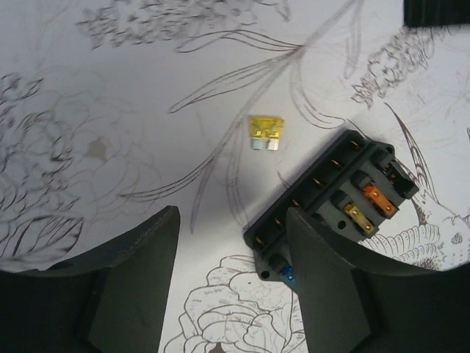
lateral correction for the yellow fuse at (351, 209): right
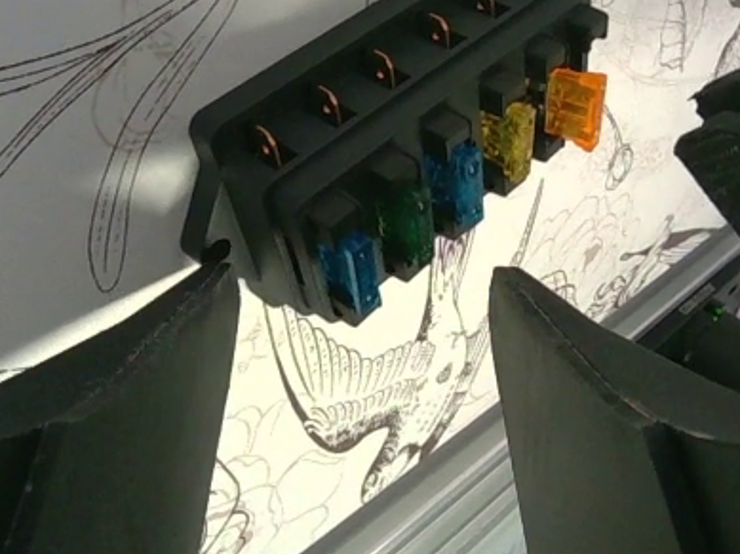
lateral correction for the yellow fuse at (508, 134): right
